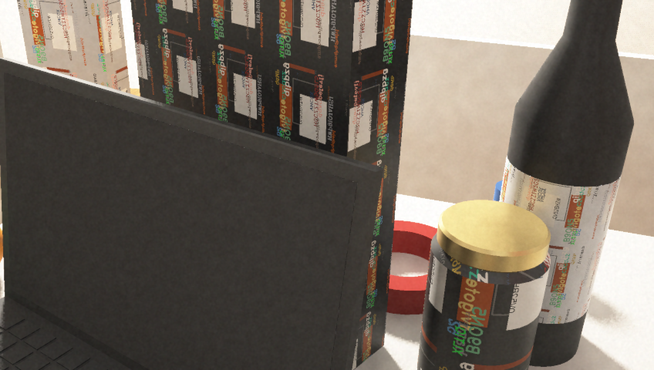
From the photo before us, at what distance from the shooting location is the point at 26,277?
1.668 ft

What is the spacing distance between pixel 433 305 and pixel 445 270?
3.3 centimetres

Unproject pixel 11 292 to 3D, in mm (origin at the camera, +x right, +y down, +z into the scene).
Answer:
(-251, 86, 525)

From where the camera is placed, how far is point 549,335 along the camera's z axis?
1.570 ft

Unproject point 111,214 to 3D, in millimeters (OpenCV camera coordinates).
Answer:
(-143, 20, 437)

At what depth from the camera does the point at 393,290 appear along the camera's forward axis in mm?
534

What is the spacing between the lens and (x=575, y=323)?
48.1 cm

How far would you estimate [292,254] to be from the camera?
1.178 ft

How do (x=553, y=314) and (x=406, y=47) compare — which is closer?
(x=406, y=47)

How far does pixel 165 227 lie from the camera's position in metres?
0.411

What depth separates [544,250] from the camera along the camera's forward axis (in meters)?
0.402

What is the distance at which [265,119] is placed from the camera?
16.79 inches

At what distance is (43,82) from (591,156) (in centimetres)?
36.4

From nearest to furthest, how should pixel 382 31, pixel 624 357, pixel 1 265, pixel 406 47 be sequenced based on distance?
pixel 382 31, pixel 406 47, pixel 624 357, pixel 1 265

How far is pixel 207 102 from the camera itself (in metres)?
0.461

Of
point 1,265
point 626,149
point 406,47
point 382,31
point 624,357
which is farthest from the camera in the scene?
point 1,265

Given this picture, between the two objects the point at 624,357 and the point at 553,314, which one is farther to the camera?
the point at 624,357

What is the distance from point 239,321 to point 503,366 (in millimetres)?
173

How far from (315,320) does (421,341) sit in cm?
13.0

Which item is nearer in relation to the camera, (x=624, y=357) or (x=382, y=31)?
(x=382, y=31)

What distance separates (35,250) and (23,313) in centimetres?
5.6

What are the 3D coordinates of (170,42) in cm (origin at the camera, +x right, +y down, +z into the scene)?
(-11.0, -10.1, 46.7)

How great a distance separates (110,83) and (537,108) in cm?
139.8
